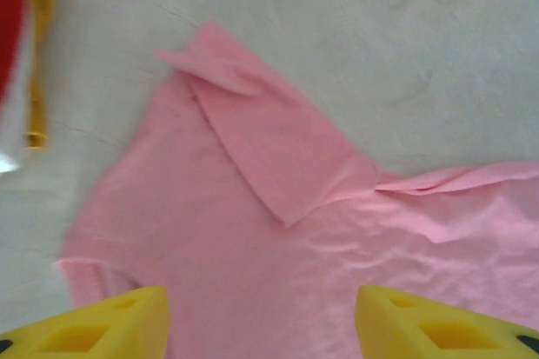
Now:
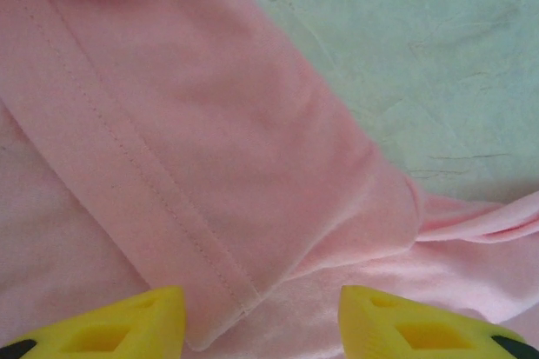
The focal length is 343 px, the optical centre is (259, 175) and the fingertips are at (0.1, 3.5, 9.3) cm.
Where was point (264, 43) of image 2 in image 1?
[305, 109]
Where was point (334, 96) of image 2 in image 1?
[337, 129]
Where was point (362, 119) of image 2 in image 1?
[352, 138]
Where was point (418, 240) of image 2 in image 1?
[377, 188]
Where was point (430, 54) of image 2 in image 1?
[384, 108]
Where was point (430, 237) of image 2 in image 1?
[384, 187]
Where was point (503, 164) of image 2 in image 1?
[432, 158]
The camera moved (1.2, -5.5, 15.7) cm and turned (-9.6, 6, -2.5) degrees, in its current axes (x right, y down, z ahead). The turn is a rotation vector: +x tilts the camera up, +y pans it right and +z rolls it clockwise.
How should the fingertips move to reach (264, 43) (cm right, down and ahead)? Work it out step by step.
Same point in image 1: (305, 109)
Lens distortion: small, but there's too little parallax to triangulate reliably
Estimated depth ≈ 10.9 cm
Right of the camera = (x - centre x) × depth / focal length = (264 - 259) × 10.9 / 343 = 0.2 cm
Down from the camera = (y - centre y) × depth / focal length = (43 - 175) × 10.9 / 343 = -4.2 cm
Offset = (right, down, depth) - fingertips = (0.2, -4.2, 10.9) - (0.1, 3.5, 9.3) = (0.1, -7.7, 1.6) cm
Between the fingers? no
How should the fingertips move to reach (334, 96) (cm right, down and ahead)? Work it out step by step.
Same point in image 1: (337, 129)
Lens distortion: small, but there's too little parallax to triangulate reliably
Estimated depth ≈ 12.2 cm
Right of the camera = (x - centre x) × depth / focal length = (334 - 259) × 12.2 / 343 = 2.7 cm
Down from the camera = (y - centre y) × depth / focal length = (96 - 175) × 12.2 / 343 = -2.8 cm
Offset = (right, down, depth) - fingertips = (2.7, -2.8, 12.2) - (0.1, 3.5, 9.3) = (2.6, -6.3, 2.9) cm
Between the fingers? no
